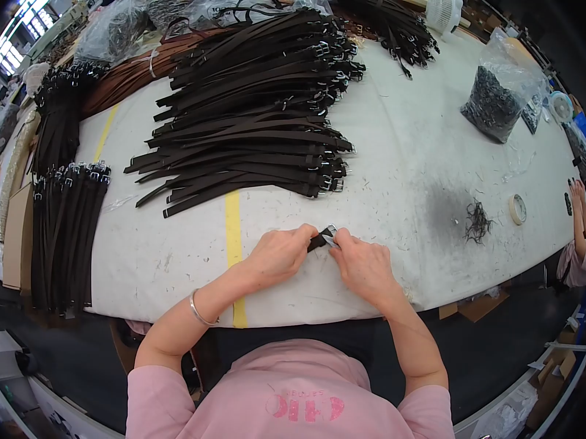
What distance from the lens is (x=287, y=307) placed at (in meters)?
0.326

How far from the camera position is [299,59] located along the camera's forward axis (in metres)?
0.342

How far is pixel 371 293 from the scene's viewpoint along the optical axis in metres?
0.271

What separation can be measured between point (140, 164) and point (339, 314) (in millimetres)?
465

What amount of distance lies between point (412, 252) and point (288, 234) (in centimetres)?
23.2

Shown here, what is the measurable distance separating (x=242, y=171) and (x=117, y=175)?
28.8 centimetres

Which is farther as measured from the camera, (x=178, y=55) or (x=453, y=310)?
(x=453, y=310)

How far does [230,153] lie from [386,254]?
0.958 feet

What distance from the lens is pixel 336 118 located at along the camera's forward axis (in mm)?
407

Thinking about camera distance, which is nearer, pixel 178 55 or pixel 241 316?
pixel 241 316

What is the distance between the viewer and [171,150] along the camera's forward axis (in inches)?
13.88

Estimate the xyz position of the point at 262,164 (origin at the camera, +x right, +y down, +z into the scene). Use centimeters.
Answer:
(-4.8, -9.0, 35.5)

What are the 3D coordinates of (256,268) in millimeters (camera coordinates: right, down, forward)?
(-45, 62, 275)

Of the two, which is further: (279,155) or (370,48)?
(370,48)

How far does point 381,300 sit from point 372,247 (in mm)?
75

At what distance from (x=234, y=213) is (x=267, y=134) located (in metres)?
0.142

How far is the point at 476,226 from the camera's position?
1.263 feet

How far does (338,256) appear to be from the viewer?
32.2cm

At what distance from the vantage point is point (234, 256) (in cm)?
34.1

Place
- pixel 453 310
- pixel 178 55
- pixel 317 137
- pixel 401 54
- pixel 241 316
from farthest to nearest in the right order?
1. pixel 453 310
2. pixel 401 54
3. pixel 178 55
4. pixel 317 137
5. pixel 241 316

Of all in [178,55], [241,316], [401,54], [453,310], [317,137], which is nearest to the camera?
[241,316]

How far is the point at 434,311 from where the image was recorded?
876 mm

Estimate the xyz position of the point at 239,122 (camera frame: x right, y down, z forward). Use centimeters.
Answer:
(-9.1, -16.8, 35.6)
